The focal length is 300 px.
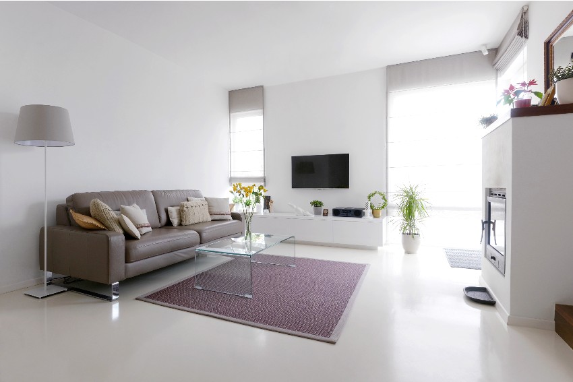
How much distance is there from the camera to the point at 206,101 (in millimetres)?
5691

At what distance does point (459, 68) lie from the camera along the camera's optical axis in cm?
455

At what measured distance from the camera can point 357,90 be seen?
206 inches

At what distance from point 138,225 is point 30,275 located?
3.86 feet

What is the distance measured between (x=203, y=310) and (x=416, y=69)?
467 cm

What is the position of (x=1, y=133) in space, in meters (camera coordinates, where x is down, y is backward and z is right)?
(-0.57, -2.95, -2.81)

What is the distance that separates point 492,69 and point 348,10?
2.50 m

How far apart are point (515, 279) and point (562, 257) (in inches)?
13.3

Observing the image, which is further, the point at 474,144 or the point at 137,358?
the point at 474,144

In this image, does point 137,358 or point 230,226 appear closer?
point 137,358

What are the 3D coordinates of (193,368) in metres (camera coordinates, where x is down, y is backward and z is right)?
(1.02, -1.72, -0.54)

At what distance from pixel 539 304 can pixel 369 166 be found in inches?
128

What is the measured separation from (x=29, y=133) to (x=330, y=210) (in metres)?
4.27

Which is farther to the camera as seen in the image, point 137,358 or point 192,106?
point 192,106

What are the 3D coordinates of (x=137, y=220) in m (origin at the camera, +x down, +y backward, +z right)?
(0.34, -3.38, -1.69)

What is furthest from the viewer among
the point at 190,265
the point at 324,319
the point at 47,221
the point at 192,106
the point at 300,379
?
the point at 192,106

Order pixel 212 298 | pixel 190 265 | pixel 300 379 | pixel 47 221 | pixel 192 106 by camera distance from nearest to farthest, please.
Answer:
pixel 300 379
pixel 212 298
pixel 47 221
pixel 190 265
pixel 192 106

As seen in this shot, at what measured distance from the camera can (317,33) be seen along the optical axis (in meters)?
3.90

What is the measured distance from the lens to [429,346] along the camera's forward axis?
1.94 metres

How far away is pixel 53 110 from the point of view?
113 inches

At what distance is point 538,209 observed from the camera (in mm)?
2178

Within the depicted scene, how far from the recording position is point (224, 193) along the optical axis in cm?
621

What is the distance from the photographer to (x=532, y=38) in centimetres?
323
